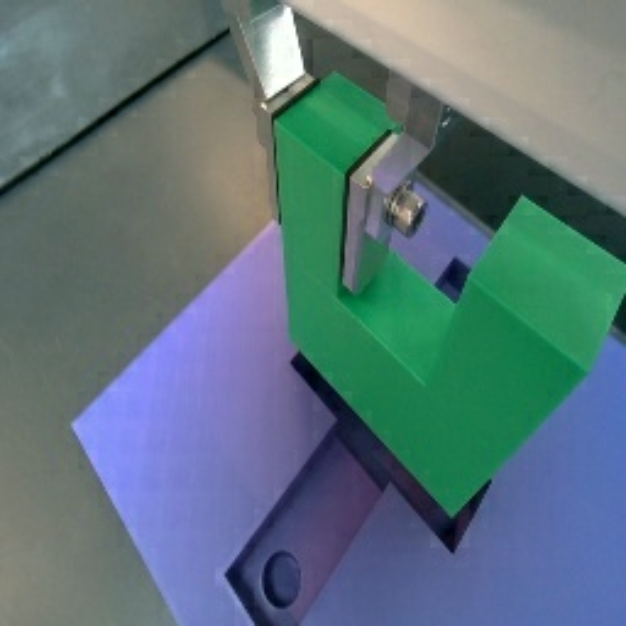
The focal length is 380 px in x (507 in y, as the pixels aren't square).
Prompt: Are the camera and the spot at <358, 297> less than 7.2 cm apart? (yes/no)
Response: No

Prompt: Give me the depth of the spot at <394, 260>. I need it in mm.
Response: About 155 mm

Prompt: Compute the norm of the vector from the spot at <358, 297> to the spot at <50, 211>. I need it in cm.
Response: About 31.0 cm

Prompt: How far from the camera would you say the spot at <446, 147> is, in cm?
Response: About 34.0 cm

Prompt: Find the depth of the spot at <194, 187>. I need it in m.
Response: About 0.337 m

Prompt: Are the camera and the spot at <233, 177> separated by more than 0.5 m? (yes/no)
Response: No

